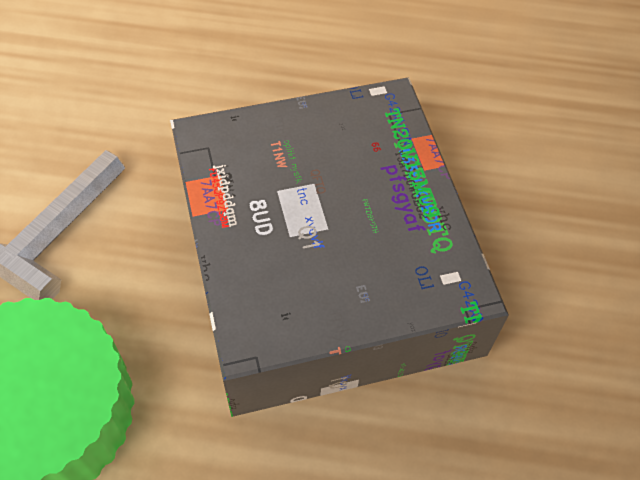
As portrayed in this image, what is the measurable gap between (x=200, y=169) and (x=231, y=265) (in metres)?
0.033

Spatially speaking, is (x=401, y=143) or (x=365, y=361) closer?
(x=365, y=361)

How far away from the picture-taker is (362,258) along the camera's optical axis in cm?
20.8

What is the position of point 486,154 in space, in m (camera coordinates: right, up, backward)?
(0.056, 0.029, -0.263)

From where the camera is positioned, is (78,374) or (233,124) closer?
(78,374)

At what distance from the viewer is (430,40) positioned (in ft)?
0.952

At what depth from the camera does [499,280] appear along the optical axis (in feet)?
0.781

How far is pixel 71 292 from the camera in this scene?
233 mm

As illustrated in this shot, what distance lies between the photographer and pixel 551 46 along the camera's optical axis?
0.951 feet

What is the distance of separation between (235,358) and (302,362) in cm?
1.7

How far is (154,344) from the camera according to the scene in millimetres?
225

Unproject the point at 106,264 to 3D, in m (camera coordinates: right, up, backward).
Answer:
(-0.065, -0.007, -0.238)

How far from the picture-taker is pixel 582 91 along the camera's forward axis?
0.279 meters

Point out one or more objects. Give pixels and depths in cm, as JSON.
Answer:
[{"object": "box", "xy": [332, 245], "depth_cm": 21.0}]

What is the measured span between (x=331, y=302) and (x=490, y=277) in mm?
43

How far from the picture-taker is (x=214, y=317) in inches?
7.79

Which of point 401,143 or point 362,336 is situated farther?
point 401,143

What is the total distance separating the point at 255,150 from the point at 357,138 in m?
0.030
